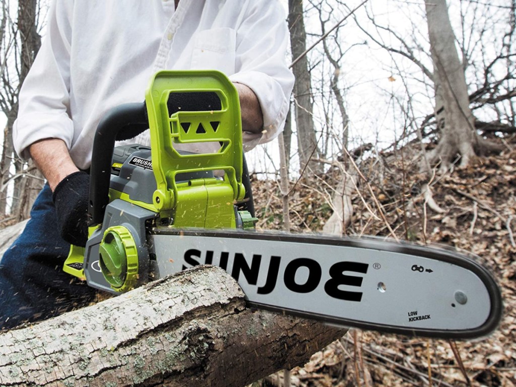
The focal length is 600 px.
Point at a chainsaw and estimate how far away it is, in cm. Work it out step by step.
Pixel: (221, 232)
Edges: (94, 157), (491, 330)
Span in pixels = sqrt((491 - 94)^2 + (330 - 157)^2) = 433 px
Real span ≈ 50.3 cm
Depth = focal length * real span / span in pixels = 600 * 50.3 / 433 = 69.7 cm
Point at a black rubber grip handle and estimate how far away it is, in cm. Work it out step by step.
Pixel: (103, 152)
Edges: (87, 223), (129, 104)
Span in pixels = sqrt((129 - 87)^2 + (223 - 104)^2) = 126 px
Real span ≈ 15.9 cm
Depth = focal length * real span / span in pixels = 600 * 15.9 / 126 = 75.7 cm
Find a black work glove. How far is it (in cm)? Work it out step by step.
Pixel: (72, 207)
Edges: (72, 244), (73, 173)
Span in pixels = sqrt((73 - 72)^2 + (244 - 173)^2) = 71 px
Real span ≈ 9.6 cm
Depth = focal length * real span / span in pixels = 600 * 9.6 / 71 = 81.1 cm
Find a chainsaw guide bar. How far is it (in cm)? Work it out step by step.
Pixel: (346, 278)
Edges: (152, 242), (501, 307)
Span in pixels = sqrt((501 - 152)^2 + (307 - 242)^2) = 355 px
Real span ≈ 36.1 cm
Depth = focal length * real span / span in pixels = 600 * 36.1 / 355 = 61.0 cm
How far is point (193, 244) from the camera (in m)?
0.693
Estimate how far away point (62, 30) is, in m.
0.993
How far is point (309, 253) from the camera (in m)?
0.628
